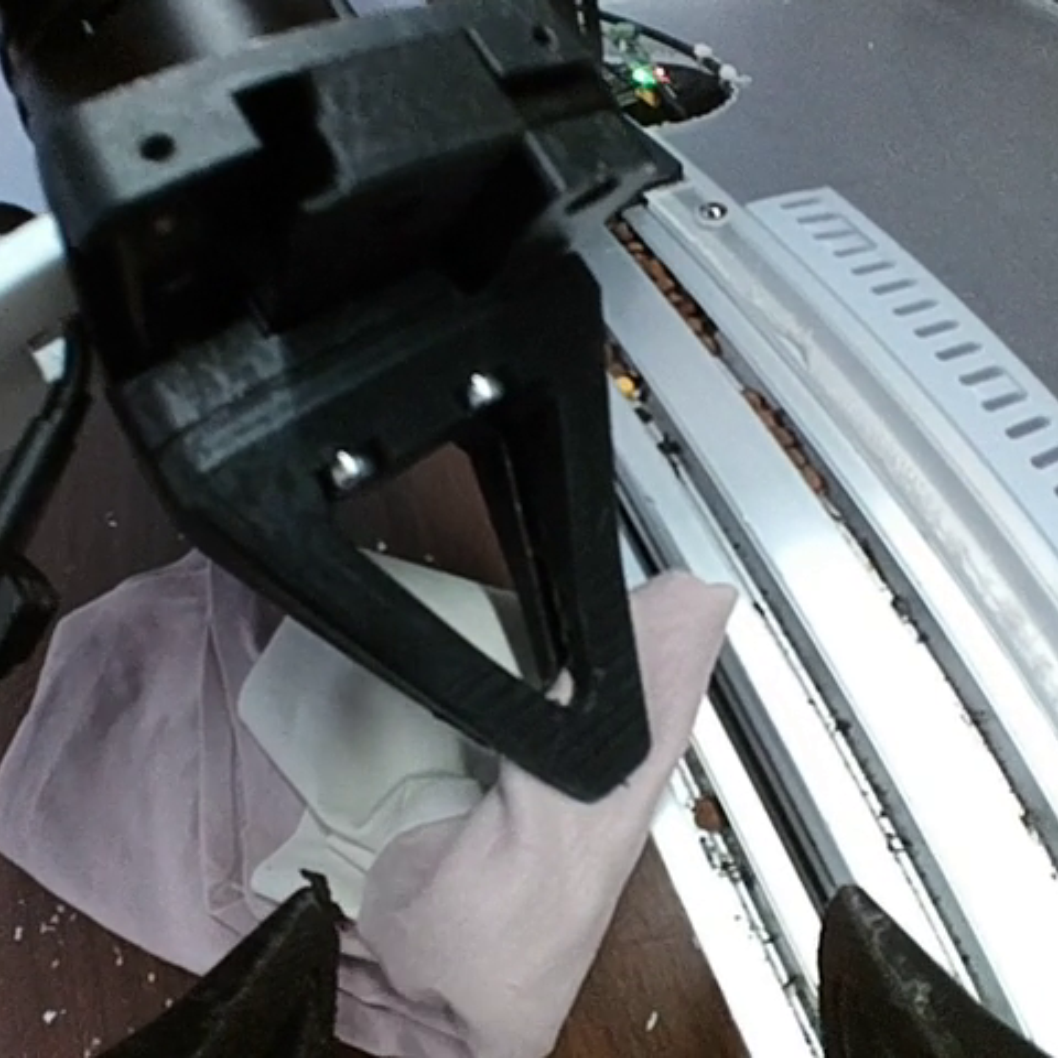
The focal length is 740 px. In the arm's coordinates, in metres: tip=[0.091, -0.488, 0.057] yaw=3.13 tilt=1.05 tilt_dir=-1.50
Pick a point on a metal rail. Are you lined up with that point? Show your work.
Metal rail: at (878, 640)
Going straight down, the gripper lands at: (589, 937)
Offset right in the image ≈ 0.062 m
Offset up in the image ≈ 0.063 m
Image right, in the arm's axes = (cos(yaw), sin(yaw)) = (cos(3.13), sin(3.13)) = (-1.000, 0.012)
Image up, in the arm's axes = (-sin(yaw), cos(yaw)) = (-0.012, -1.000)
Move = offset right × image right + offset up × image up = 0.062 × (-1.000, 0.012) + 0.063 × (-0.012, -1.000) = (-0.063, -0.062) m
New position = tip + move = (0.091, -0.488) + (-0.063, -0.062) = (0.028, -0.550) m
Distance to move = √((-0.063)² + (-0.062)²) = 0.088 m
Lined up (within 0.02 m)? 0.088 ≥ 0.02, so no
